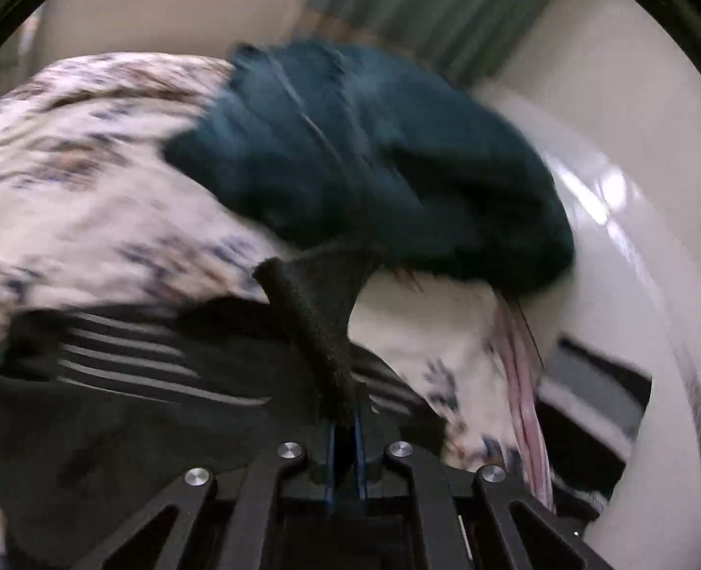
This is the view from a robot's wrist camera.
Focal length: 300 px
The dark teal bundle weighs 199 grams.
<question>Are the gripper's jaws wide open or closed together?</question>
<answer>The gripper's jaws are closed together, pinching some black cloth.</answer>
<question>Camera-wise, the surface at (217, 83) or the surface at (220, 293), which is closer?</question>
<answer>The surface at (220, 293).</answer>
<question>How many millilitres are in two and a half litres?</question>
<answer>2500 millilitres</answer>
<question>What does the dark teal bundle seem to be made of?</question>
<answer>Soft fabric</answer>
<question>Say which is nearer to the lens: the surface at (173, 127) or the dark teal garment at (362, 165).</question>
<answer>The dark teal garment at (362, 165).</answer>
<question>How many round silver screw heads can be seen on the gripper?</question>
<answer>There are four round silver screw heads on the gripper.</answer>
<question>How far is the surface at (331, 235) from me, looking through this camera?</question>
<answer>Around 35.6 cm.</answer>
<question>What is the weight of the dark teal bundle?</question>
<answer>The dark teal bundle weighs 199 grams.</answer>
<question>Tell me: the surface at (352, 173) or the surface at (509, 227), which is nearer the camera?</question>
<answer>The surface at (352, 173).</answer>
